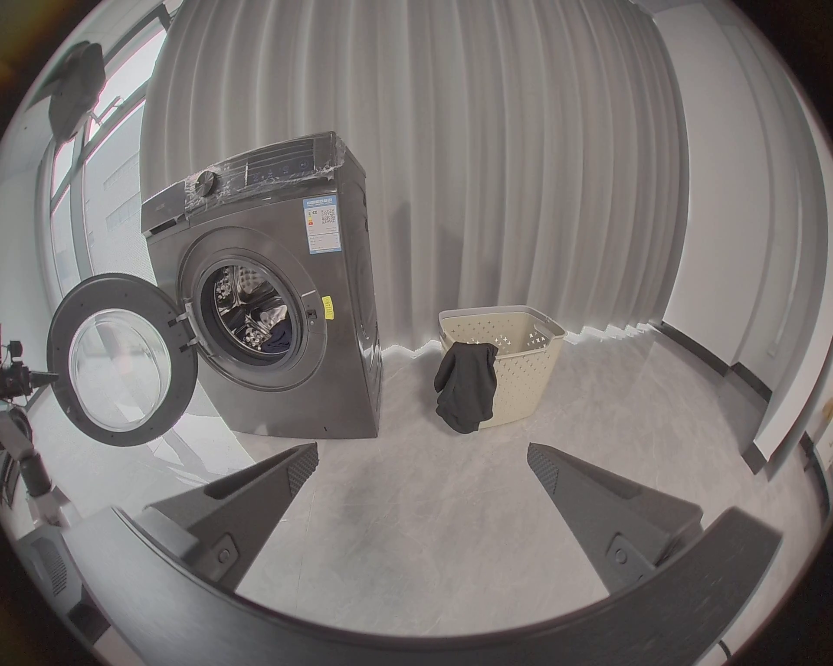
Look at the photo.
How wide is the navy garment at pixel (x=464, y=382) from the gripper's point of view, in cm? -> 17.2 cm
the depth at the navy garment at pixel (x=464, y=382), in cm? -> 56.2 cm
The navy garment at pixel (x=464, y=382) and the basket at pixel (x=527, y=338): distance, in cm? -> 41.4 cm
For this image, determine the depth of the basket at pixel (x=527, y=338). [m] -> 0.819 m
